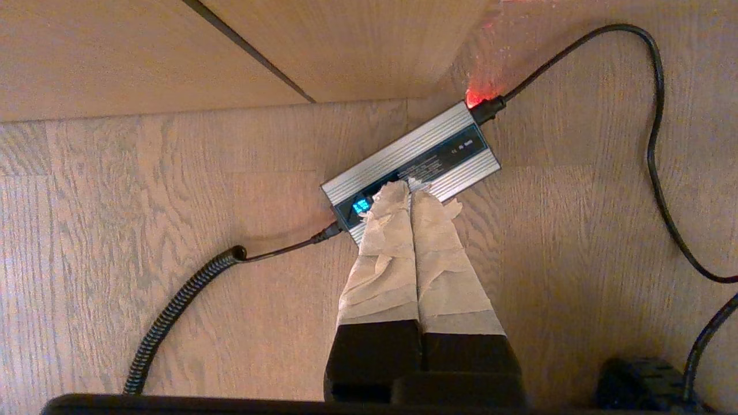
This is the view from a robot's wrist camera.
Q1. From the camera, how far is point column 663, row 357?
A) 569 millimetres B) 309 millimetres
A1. A

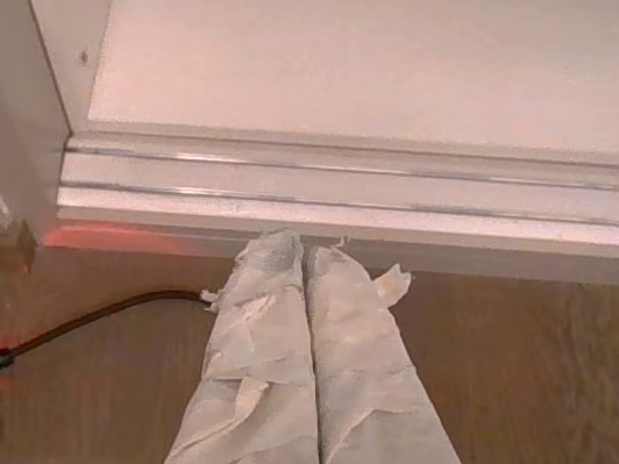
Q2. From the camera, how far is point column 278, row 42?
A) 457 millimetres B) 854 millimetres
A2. B

